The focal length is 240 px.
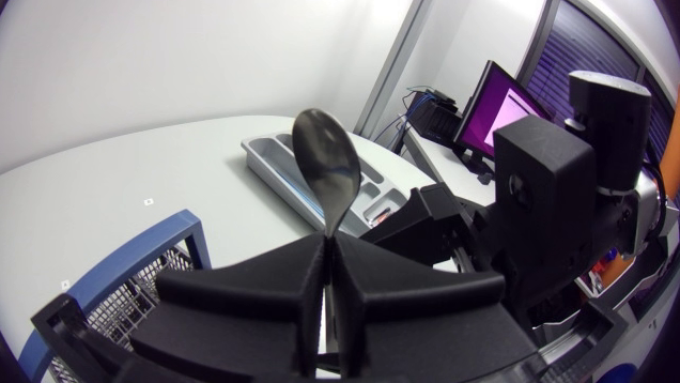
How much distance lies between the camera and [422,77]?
1.62 metres

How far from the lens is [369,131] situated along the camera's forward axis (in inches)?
36.43

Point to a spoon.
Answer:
(326, 159)

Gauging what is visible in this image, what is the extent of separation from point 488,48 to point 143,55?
2.17 metres

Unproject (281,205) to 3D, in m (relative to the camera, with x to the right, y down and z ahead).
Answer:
(-0.118, 0.030, 0.481)

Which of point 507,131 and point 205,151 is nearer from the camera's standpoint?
point 507,131

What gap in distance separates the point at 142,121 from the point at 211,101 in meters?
0.22

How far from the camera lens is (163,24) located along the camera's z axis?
1.098ft

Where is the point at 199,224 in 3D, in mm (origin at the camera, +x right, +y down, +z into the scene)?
(-98, 25, 150)

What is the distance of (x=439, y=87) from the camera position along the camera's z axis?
1.85m

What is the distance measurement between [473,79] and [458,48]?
296 millimetres

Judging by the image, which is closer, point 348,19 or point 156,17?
point 156,17

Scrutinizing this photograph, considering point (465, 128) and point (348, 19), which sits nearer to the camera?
point (348, 19)

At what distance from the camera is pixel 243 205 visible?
1.441 feet

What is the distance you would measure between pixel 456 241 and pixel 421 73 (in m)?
1.79

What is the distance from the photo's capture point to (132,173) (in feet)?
1.18

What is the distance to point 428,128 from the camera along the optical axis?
3.949 ft

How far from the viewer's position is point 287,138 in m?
0.60
